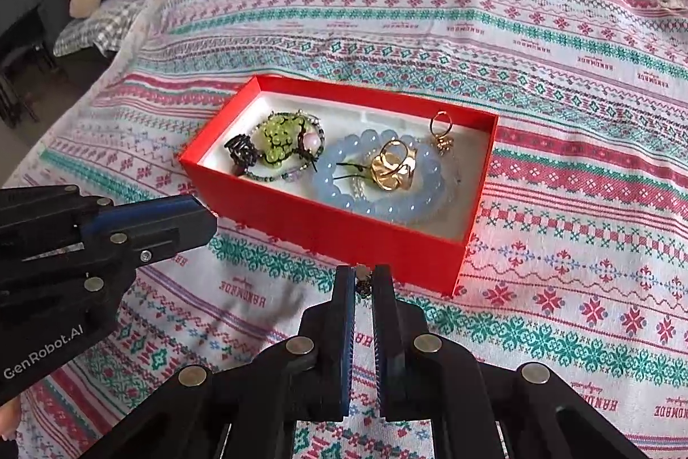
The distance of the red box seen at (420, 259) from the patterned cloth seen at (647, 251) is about 153mm.
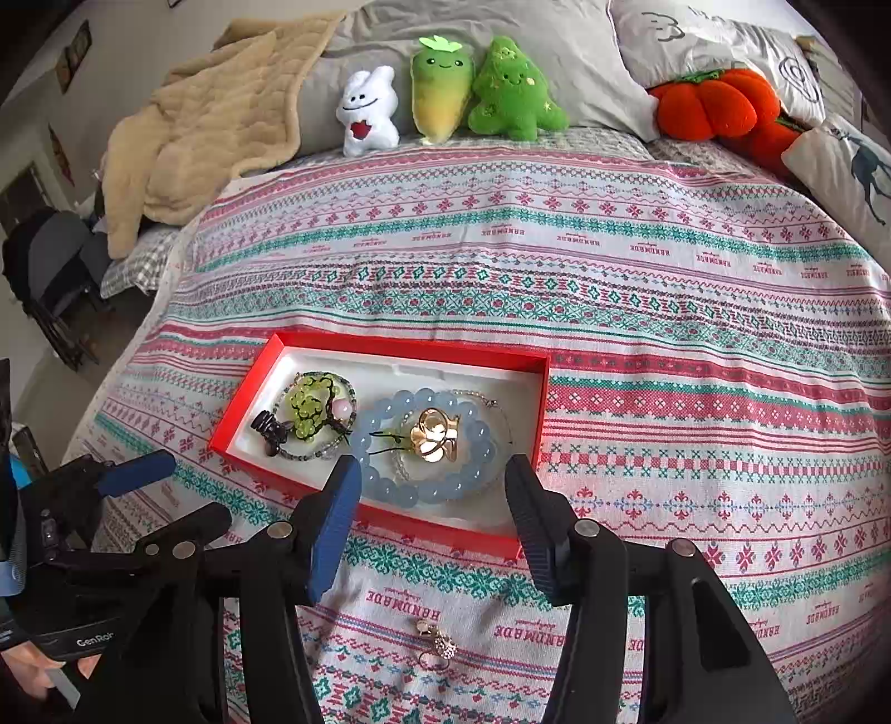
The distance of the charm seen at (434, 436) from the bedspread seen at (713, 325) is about 234mm.
